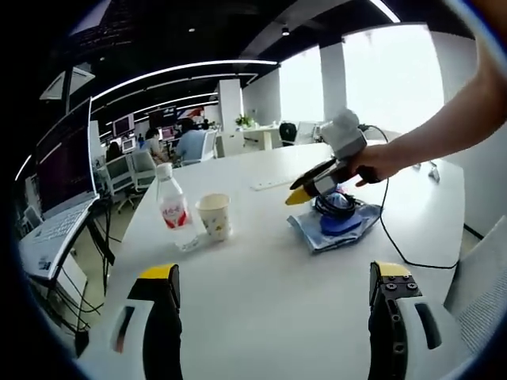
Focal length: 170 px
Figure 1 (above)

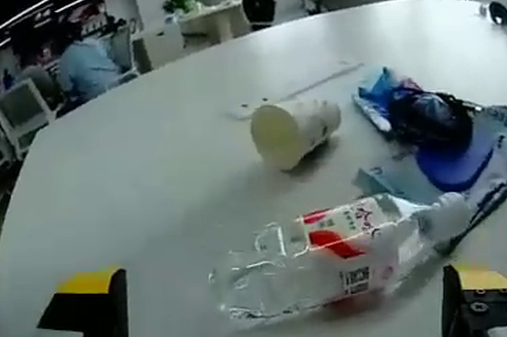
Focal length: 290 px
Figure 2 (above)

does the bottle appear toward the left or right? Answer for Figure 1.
left
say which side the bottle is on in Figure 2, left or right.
right
